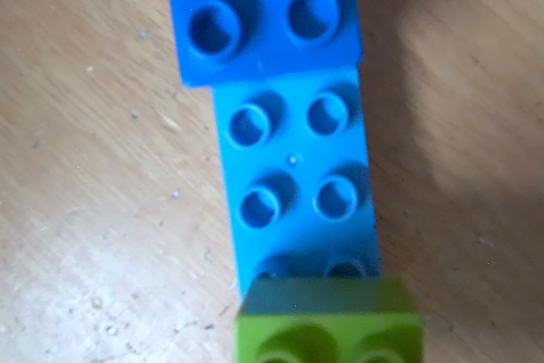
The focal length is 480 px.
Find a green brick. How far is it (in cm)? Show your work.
Position in the image: (332, 362)
Edge pixels: (235, 350), (422, 349)
Size in the image = √((422 − 235)² + (350 − 349)²) = 187 px
Real size ≈ 2.8 cm
Distance from the camera = focal length × real size / size in the image = 480 × 2.8 / 187 = 7.2 cm
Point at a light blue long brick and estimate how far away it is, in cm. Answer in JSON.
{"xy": [297, 171], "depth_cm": 8.9}
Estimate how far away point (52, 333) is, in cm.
12.8
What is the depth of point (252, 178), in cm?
8.9
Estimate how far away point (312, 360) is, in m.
0.071
